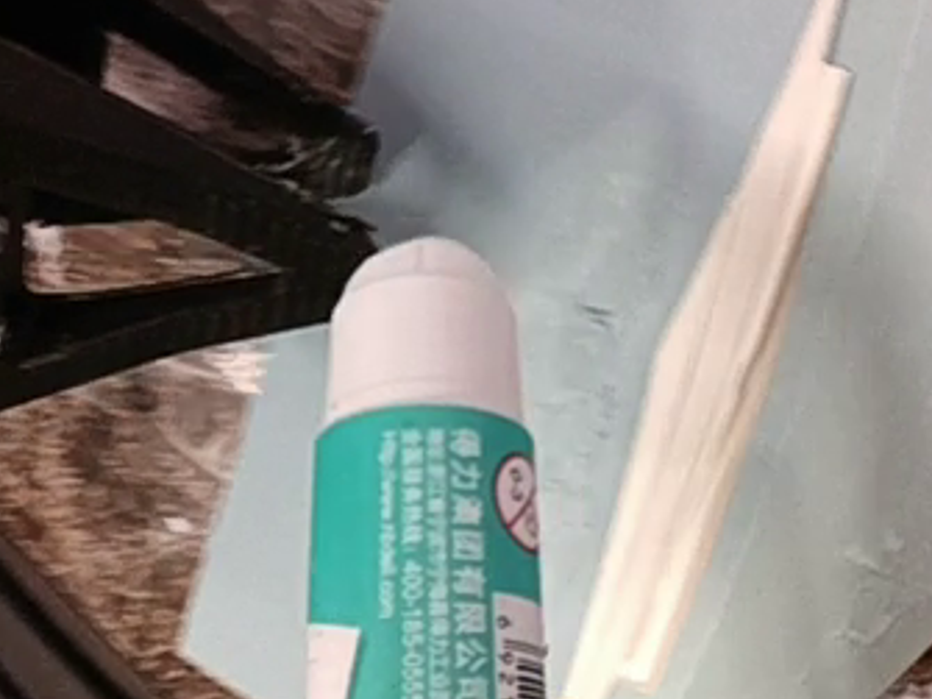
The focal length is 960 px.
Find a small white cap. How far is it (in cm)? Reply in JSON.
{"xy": [424, 332], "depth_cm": 9.5}
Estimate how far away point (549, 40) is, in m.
0.189
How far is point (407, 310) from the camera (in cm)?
9.7
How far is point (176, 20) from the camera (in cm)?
16.5
